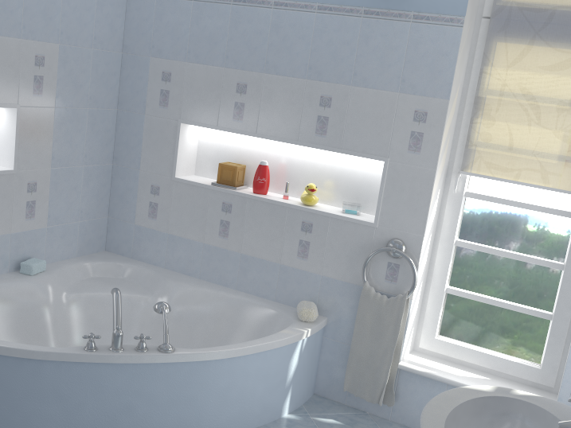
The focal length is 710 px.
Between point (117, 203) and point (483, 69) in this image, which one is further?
point (117, 203)

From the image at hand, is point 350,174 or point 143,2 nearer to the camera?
point 350,174

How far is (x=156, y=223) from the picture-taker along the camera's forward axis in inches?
166

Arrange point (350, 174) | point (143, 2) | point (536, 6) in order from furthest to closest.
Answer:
1. point (143, 2)
2. point (350, 174)
3. point (536, 6)

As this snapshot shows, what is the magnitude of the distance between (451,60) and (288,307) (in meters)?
1.54

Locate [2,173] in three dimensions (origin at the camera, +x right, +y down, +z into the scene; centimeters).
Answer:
(-143, -21, 359)

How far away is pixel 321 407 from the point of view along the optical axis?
370 centimetres

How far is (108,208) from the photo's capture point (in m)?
4.38

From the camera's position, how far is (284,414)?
3558mm

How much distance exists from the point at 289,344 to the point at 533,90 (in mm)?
1680

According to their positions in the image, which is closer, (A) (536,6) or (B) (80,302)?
(A) (536,6)

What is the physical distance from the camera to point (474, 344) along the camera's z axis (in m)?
3.63

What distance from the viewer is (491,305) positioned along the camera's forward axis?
11.7 feet

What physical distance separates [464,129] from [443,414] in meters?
1.93

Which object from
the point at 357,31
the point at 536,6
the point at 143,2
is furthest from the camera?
the point at 143,2

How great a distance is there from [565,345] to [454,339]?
540mm

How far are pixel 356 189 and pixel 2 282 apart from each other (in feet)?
6.26

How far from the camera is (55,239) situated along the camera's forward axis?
4023mm

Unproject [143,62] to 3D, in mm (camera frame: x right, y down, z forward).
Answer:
(-826, -883, 4136)

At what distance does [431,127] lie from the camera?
11.2ft

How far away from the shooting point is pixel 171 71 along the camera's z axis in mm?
4052

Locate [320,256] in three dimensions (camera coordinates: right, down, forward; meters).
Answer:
(0.19, 0.23, 3.75)

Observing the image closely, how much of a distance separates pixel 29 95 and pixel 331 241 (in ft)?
5.69
